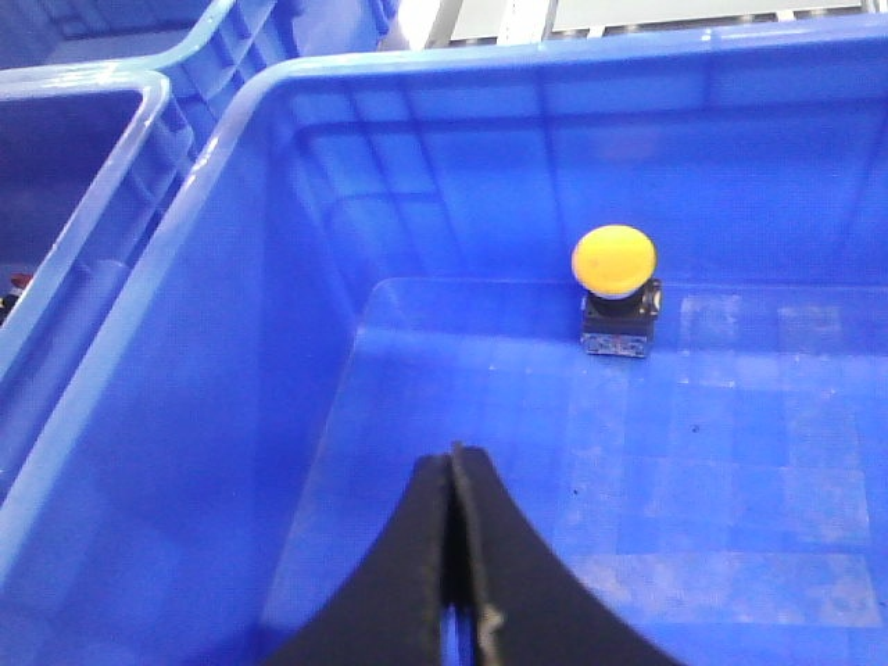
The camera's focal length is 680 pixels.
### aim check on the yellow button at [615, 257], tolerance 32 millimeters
no

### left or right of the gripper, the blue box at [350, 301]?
left

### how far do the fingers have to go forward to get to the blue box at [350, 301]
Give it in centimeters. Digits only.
28.5

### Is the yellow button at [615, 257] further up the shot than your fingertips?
yes

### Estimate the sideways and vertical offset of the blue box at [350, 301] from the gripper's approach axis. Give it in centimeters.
left 5.6; down 6.2

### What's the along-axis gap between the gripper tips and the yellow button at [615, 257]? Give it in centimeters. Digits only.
20.0

